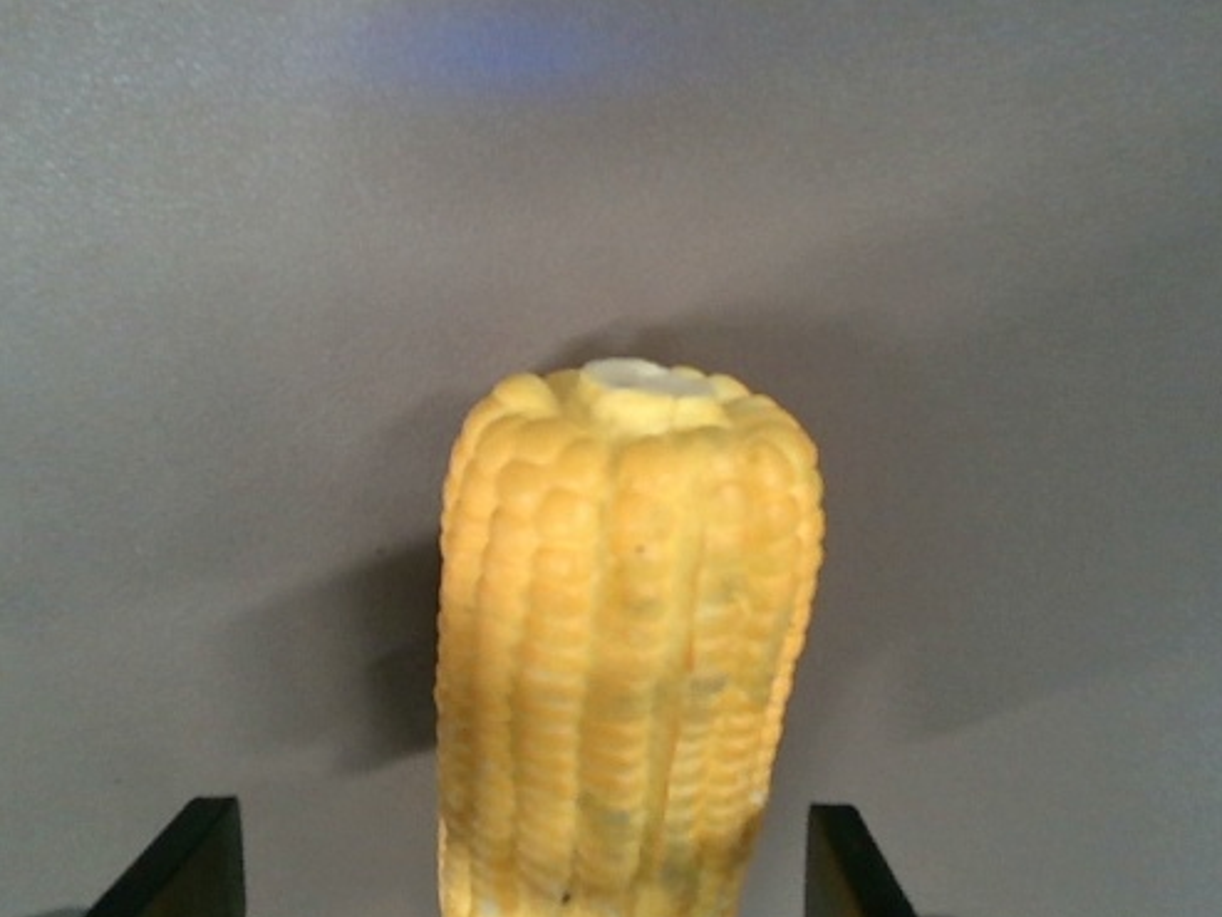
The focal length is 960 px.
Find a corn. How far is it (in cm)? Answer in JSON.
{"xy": [630, 504], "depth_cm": 11.4}
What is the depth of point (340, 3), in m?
0.12
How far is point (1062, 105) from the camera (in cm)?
13.5
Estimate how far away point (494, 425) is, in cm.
12.4
